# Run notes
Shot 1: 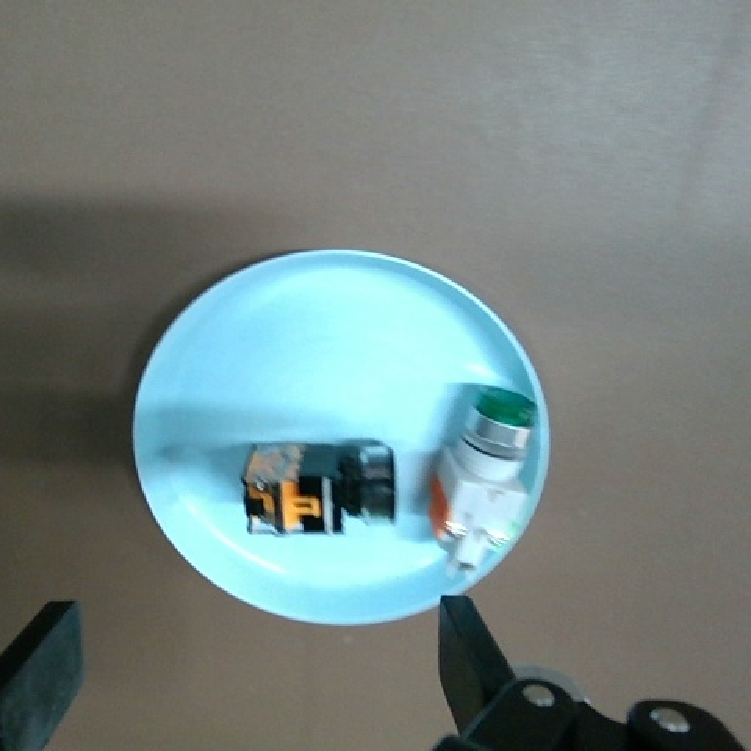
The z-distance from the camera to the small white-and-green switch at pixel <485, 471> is 10.0 inches.
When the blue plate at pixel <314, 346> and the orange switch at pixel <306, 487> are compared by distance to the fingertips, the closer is the orange switch.
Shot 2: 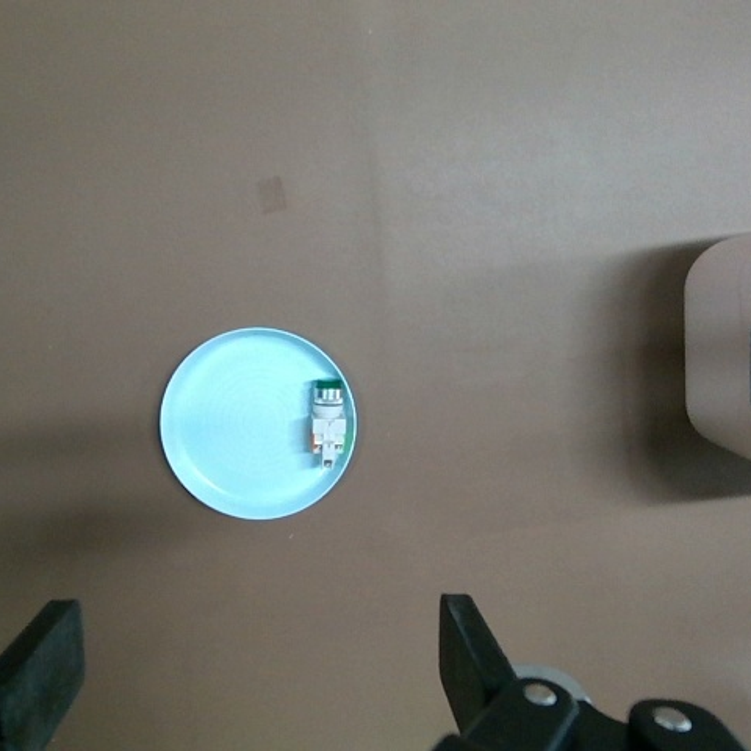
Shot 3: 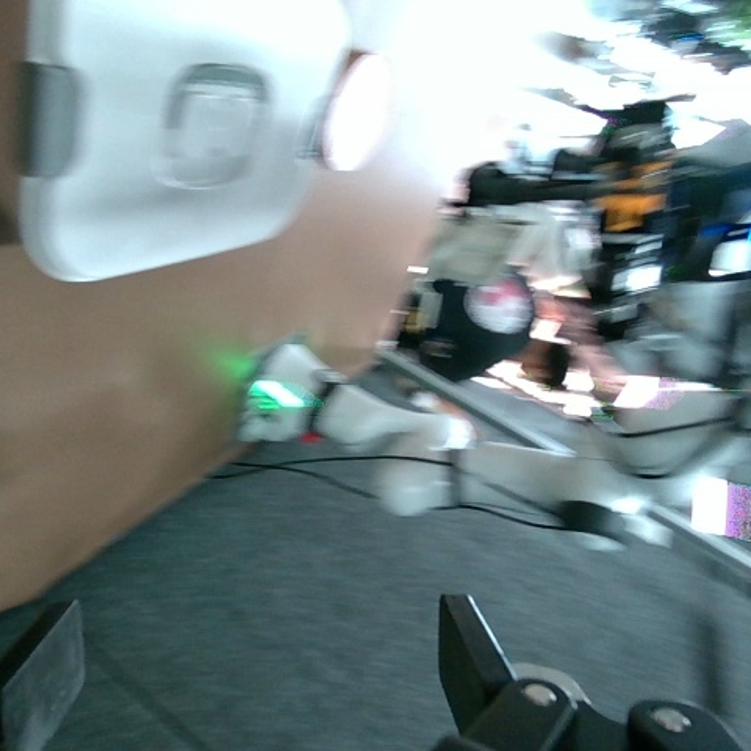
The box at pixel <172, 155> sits 15.3 inches from the gripper's fingertips.
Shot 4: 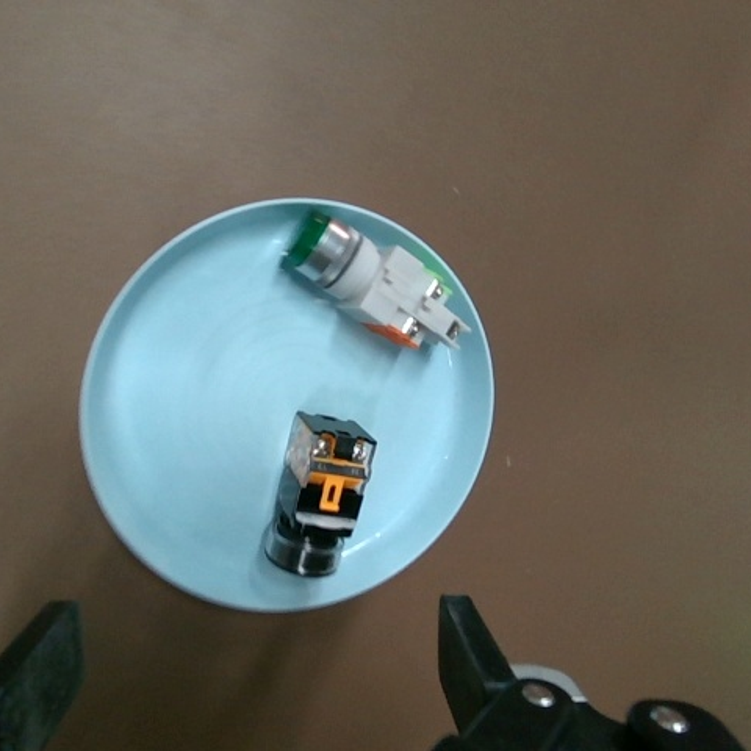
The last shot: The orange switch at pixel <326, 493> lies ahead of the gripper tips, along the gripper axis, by 3.5 inches.
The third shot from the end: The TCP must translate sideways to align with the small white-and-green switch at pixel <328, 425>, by 1.3 inches to the right.
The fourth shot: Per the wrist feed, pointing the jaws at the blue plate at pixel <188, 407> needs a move up.
